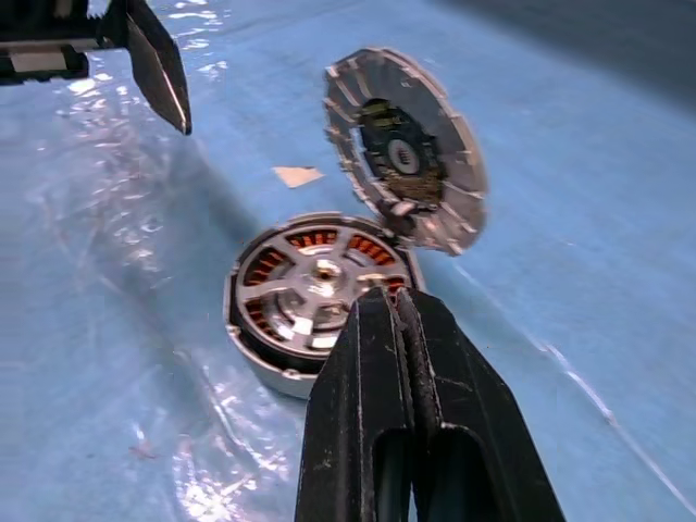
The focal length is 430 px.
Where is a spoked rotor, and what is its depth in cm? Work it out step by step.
Position in the image: (318, 283)
Opposite edges: (243, 351), (378, 226)
Span in pixels = sqrt((378 - 243)^2 + (351 - 226)^2) = 184 px
True span ≈ 8.8 cm
Distance = focal length * true span / span in pixels = 430 * 8.8 / 184 = 20.6 cm
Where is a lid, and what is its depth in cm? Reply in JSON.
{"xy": [408, 147], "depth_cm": 17.3}
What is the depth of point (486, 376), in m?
0.070
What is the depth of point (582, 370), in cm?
20.6
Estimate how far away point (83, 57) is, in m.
0.185
